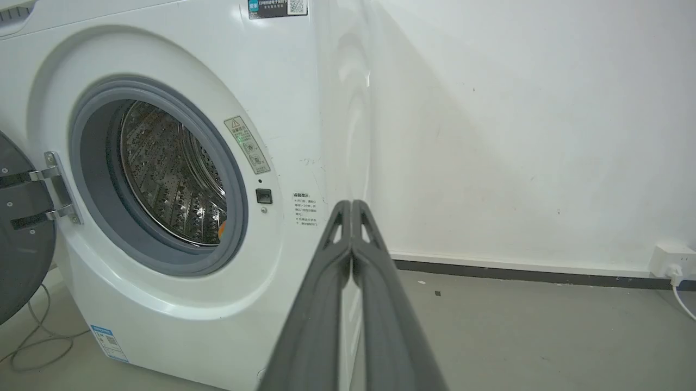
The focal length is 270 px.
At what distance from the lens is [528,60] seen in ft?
2.176

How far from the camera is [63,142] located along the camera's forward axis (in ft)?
1.414

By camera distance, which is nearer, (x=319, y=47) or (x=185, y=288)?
(x=319, y=47)

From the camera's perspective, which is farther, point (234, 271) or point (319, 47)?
point (234, 271)

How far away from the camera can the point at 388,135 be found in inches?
31.43

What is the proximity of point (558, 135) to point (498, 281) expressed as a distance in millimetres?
478

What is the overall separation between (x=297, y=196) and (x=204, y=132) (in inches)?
6.21

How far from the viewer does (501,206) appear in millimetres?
798

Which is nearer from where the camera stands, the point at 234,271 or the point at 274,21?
the point at 274,21

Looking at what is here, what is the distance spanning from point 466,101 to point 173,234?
79.3 cm

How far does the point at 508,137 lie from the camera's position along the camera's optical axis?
0.734 metres

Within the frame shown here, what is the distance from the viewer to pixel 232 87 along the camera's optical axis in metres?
0.312

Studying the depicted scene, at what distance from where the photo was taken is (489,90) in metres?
0.705

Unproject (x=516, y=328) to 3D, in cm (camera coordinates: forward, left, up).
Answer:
(70.0, -45.4, -36.2)

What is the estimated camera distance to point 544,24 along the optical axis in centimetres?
63.1

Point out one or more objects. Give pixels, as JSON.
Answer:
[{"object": "socket", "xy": [671, 258]}]

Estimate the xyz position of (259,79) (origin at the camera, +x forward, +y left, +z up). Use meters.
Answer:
(0.302, 0.099, 0.130)

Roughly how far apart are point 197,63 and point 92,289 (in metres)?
0.536
